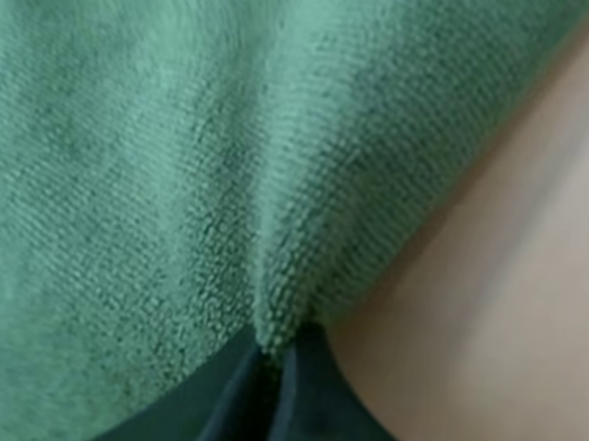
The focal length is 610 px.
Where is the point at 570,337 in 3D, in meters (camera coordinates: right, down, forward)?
(0.056, 0.024, 0.119)

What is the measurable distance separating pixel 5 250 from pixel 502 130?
13.0cm

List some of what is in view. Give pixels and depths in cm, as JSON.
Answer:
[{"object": "towel", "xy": [82, 86], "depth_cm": 17.3}]

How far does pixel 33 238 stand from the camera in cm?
16.4

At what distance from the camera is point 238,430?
0.270 feet

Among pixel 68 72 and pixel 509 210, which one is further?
pixel 68 72

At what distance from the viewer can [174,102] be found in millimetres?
156

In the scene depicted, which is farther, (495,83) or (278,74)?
(278,74)

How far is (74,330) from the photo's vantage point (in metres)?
0.153

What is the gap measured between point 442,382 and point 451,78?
63 millimetres

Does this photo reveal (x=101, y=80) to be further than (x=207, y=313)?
Yes

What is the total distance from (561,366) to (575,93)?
60mm

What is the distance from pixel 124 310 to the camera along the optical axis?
14.8 cm

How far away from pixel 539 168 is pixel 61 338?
4.71 inches

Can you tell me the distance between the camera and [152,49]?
0.548ft

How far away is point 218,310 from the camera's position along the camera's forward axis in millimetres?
134

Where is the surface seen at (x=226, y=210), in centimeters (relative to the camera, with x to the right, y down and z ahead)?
(-1.5, -0.2, 13.8)

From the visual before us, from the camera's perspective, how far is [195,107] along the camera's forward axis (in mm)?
151
